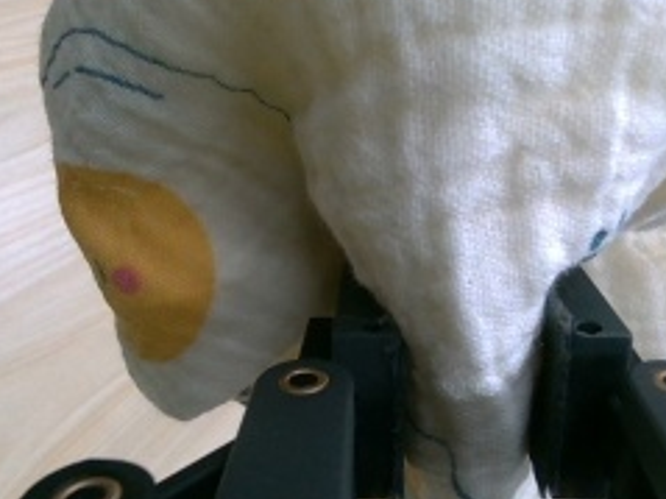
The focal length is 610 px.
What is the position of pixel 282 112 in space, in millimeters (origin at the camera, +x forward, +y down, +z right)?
(86, -19, -7)

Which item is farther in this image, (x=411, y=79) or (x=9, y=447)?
(x=9, y=447)

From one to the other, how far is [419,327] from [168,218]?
42 mm

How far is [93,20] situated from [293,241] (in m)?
0.04

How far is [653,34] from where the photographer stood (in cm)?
6.9

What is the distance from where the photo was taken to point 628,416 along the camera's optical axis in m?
0.07

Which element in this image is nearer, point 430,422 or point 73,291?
point 430,422

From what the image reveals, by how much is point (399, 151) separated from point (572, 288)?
3.2cm

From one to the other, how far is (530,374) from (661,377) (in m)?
0.02

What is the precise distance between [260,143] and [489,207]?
0.04 metres

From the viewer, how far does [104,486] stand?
0.06 metres

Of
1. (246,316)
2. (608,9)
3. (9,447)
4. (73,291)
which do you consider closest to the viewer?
(608,9)

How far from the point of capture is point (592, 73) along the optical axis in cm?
7.0

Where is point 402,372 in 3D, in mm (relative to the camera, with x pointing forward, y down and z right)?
(83, 17, 10)

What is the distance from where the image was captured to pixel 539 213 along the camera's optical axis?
0.244 ft

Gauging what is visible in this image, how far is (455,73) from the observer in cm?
6.9

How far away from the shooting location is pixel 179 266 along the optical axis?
0.315 feet

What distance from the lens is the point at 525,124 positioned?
0.232 feet

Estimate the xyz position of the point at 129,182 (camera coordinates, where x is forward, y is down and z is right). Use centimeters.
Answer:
(9.4, -1.0, -3.0)

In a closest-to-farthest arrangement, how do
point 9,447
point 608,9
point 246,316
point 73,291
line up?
point 608,9 < point 246,316 < point 9,447 < point 73,291

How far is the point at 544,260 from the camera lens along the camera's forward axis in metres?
0.08

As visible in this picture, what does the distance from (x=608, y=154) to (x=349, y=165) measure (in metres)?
0.03

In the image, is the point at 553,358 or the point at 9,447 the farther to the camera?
the point at 9,447
